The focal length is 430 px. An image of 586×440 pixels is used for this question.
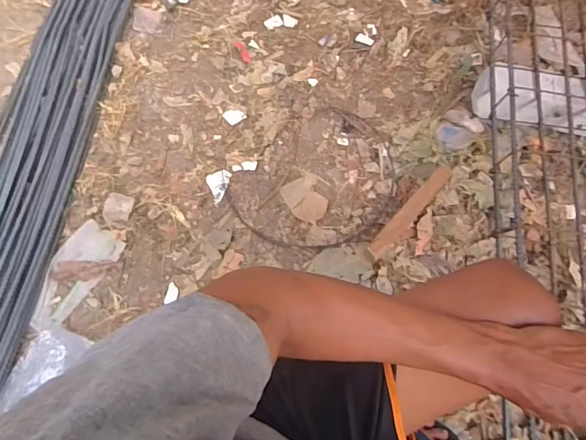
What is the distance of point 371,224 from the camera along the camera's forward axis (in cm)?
96.6

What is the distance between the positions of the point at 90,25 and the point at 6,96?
0.910ft

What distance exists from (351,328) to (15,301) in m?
0.776

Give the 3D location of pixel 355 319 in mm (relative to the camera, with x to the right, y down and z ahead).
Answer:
(56, 88, 380)

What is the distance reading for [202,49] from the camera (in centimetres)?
113.4

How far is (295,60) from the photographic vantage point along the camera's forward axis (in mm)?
1126

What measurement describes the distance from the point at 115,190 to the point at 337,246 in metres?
0.520

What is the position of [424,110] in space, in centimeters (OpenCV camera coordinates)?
(32.9, -27.3, 106.8)

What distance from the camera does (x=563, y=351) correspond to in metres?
0.404

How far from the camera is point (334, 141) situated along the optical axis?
105.5 centimetres

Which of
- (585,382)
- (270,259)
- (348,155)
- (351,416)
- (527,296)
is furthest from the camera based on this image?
(348,155)

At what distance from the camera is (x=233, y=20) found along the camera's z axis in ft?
3.850

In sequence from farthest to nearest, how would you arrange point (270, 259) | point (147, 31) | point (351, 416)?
point (147, 31), point (270, 259), point (351, 416)

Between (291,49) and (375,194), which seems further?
(291,49)

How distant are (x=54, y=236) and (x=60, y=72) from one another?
1.403 ft

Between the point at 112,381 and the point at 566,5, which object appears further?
the point at 566,5

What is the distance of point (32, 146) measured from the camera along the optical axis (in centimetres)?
98.4

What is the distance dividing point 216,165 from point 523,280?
2.400ft

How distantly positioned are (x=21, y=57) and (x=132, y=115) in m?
0.340

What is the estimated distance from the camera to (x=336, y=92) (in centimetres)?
110.7

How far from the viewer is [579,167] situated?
3.199 feet

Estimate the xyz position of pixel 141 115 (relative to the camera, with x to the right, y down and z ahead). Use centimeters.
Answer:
(-37.3, -25.6, 105.2)
